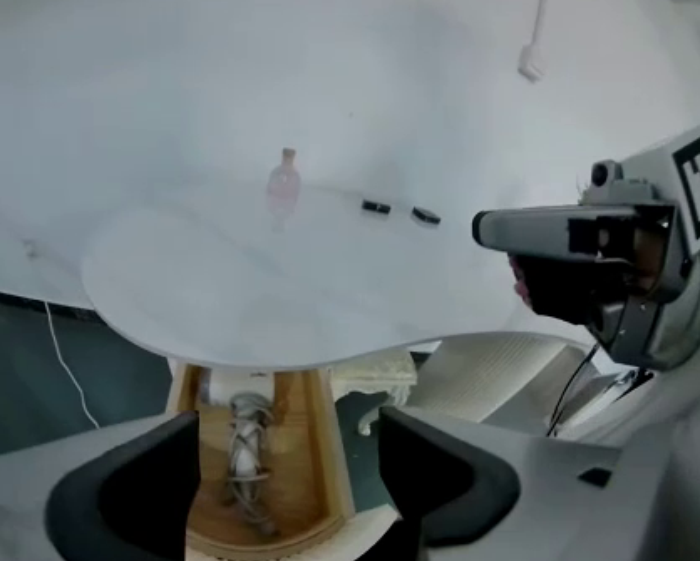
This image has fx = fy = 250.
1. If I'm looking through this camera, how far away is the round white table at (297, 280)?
roughly 31.0cm
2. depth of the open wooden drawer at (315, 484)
roughly 30.5cm
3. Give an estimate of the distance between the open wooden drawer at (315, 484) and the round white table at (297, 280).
roughly 29.8cm
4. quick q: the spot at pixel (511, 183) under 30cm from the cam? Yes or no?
no
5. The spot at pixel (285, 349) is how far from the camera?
roughly 22.0cm
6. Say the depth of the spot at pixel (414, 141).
roughly 69.5cm
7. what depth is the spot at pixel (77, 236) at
roughly 57.2cm
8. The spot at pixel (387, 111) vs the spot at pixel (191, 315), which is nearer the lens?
the spot at pixel (191, 315)
